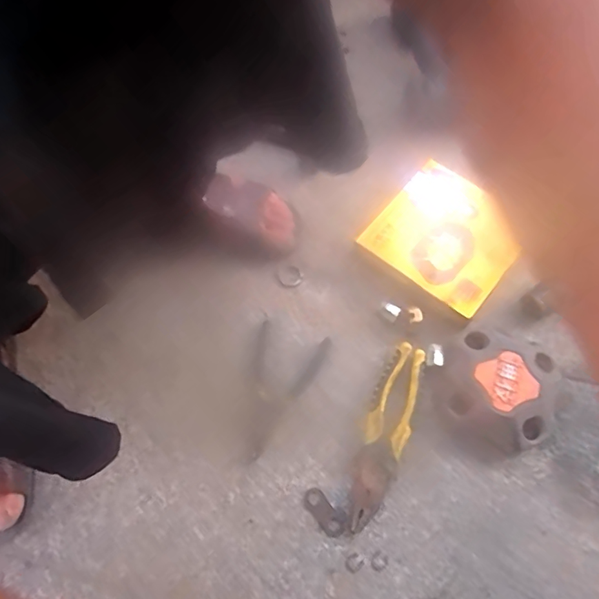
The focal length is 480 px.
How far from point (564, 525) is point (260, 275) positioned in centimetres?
39.2

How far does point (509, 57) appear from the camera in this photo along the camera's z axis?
0.167m

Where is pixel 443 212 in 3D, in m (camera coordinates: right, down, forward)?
(0.166, -0.101, 0.558)

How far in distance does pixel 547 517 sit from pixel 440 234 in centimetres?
30.2

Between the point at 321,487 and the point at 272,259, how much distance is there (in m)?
0.254

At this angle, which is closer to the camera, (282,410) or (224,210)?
(282,410)

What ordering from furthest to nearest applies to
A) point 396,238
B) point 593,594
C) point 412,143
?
point 412,143, point 396,238, point 593,594

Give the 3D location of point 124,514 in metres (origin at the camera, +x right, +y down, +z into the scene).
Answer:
(-0.168, 0.207, 0.465)

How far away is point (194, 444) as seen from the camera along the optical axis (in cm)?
48.0

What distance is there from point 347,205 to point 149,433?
1.126 feet

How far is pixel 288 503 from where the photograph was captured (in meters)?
0.465

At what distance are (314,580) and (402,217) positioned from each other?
0.387 m

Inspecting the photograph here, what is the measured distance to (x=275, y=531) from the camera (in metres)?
0.456

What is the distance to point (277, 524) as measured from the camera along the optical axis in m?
0.458

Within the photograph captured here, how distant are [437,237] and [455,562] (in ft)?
1.071

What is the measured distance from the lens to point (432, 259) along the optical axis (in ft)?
1.751

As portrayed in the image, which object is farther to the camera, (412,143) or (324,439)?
(412,143)

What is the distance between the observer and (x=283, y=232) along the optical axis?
0.570 meters

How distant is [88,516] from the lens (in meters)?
0.466

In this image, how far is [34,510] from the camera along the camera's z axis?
46.6 centimetres

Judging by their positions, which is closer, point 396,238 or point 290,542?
point 290,542

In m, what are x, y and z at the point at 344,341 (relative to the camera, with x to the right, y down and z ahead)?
(0.049, 0.046, 0.525)

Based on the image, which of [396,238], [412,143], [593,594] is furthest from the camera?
[412,143]
